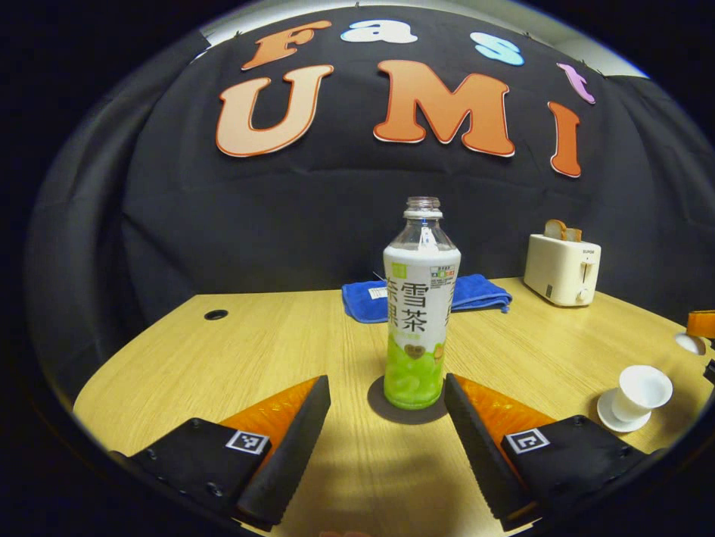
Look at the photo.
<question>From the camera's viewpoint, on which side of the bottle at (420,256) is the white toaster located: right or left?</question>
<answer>Right</answer>
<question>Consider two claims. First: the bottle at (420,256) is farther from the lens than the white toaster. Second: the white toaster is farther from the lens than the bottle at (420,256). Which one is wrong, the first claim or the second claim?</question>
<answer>The first claim</answer>
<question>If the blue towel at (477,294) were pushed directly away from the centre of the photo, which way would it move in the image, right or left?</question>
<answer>Right</answer>
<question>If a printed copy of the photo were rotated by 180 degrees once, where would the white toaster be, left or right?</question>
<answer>Left</answer>
